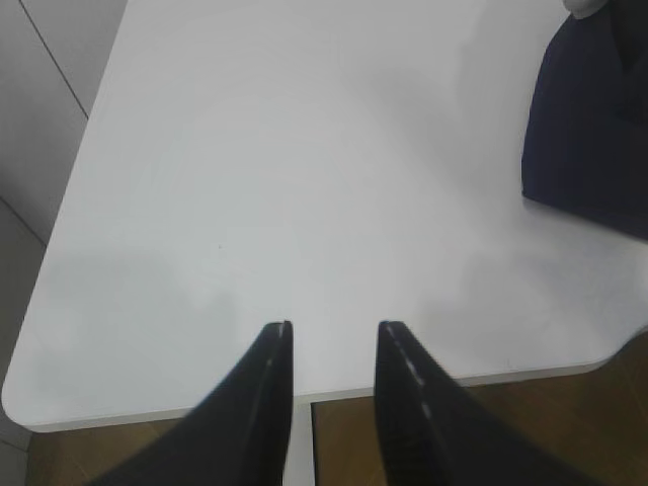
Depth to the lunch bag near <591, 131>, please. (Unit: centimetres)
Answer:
Approx. 25 centimetres.
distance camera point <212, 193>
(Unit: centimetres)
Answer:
Approx. 31 centimetres.
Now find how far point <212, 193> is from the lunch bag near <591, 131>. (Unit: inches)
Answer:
Approx. 8 inches.
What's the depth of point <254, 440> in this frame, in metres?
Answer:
Approx. 0.07 metres.
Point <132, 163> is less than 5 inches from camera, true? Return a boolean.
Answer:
False
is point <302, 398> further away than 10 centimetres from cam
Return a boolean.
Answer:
True
